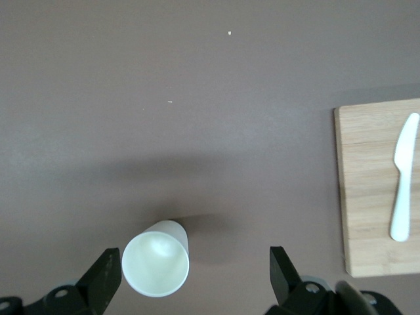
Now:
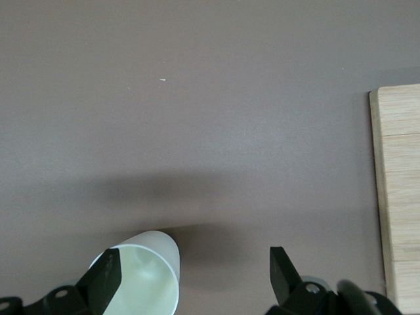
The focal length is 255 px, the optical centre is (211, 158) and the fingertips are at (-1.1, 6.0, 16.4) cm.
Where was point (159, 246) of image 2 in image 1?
[171, 231]
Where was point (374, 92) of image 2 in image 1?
[337, 109]
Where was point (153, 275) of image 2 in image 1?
[168, 252]
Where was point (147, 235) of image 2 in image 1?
[162, 224]
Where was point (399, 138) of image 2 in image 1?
[355, 146]
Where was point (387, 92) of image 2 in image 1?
[346, 110]
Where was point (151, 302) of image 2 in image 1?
[169, 271]
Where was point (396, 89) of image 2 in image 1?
[353, 108]
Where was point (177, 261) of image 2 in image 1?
[186, 241]
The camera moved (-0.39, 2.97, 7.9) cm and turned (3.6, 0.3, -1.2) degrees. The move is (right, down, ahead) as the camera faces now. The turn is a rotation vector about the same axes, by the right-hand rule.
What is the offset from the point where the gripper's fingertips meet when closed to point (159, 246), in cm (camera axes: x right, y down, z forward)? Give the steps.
Same point in image 1: (171, 231)
Lens distortion: small
With the camera's turn undone = (171, 231) rotated by (-3.6, -0.3, 1.2) degrees = (167, 248)
Disparity in x = 167 − 159 = 8 px, too small to triangulate
Estimated depth ≈ 21.9 cm
Right of the camera = (x − centre x) × depth / focal length = (159 − 211) × 21.9 / 255 = -4.5 cm
Down from the camera = (y − centre y) × depth / focal length = (246 − 158) × 21.9 / 255 = 7.6 cm
From the fingertips = (right, down, depth) − fingertips = (-4.5, 7.6, 21.9) − (-1.1, 6.0, 16.4) = (-3.4, 1.6, 5.5) cm
Between the fingers? no
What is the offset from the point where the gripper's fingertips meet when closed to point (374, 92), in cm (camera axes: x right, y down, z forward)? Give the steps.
Same point in image 1: (337, 109)
Lens distortion: small
With the camera's turn undone = (337, 109) rotated by (-3.6, -0.3, 1.2) degrees = (335, 128)
Disparity in x = 335 − 374 = -39 px
Pixels from centre = 335 − 211 = 124 px
Depth = (focal length × move right − pixels from centre × move ahead) / disparity = (255 × (-0.39) − 124 × 7.9) / (-39) = (-99.45 − 979.6) / (-39) = -1079.05 / (-39) = 27.7 cm
Right of the camera ≈ 17.9 cm
Down from the camera ≈ -7.3 cm
From the fingertips = (right, down, depth) − fingertips = (17.9, -7.3, 27.7) − (-1.1, 6.0, 16.4) = (19.0, -13.3, 11.3) cm
Between the fingers? no
